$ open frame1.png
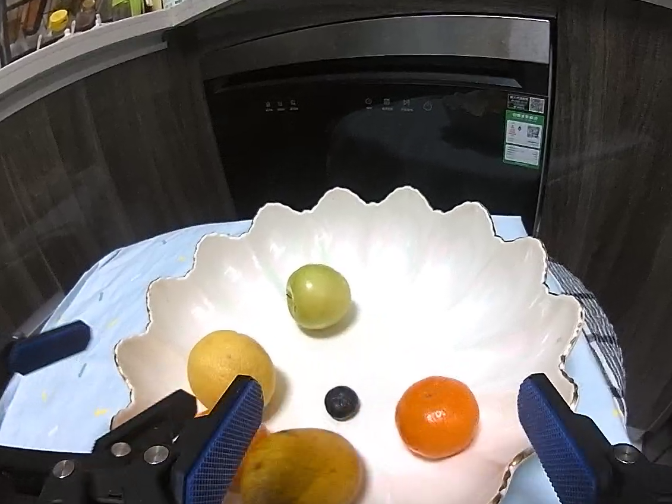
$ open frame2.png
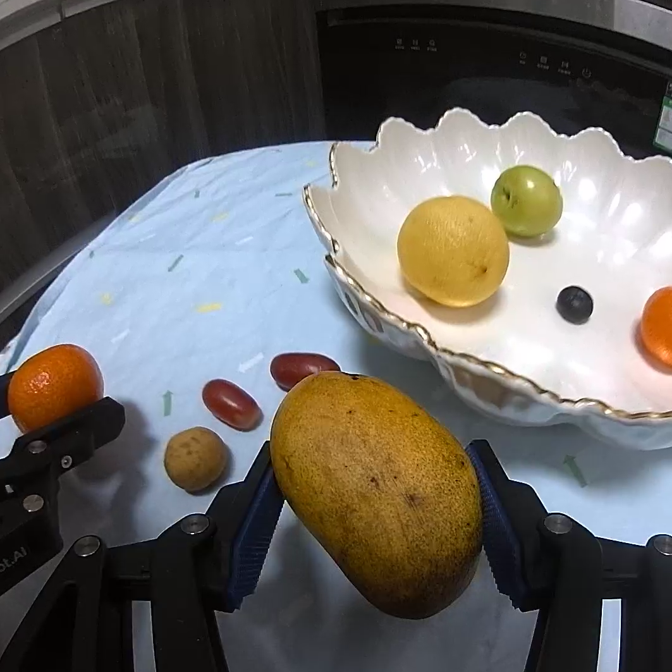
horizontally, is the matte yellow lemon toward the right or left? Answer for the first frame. left
